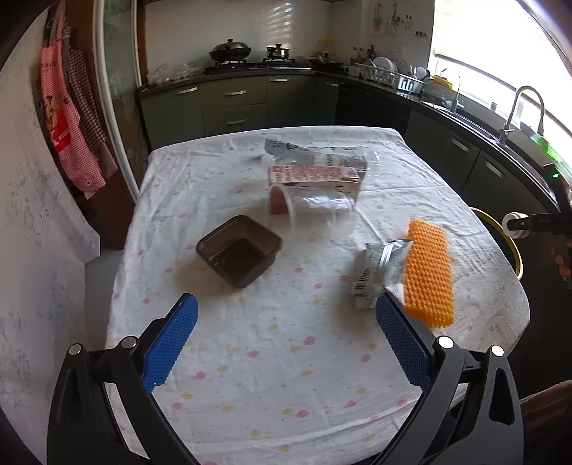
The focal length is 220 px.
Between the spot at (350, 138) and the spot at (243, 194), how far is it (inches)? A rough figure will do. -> 12
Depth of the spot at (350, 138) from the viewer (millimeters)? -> 461
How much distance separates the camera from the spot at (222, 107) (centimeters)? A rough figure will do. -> 126
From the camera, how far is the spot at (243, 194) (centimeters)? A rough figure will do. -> 31
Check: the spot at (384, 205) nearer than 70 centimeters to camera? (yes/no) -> yes
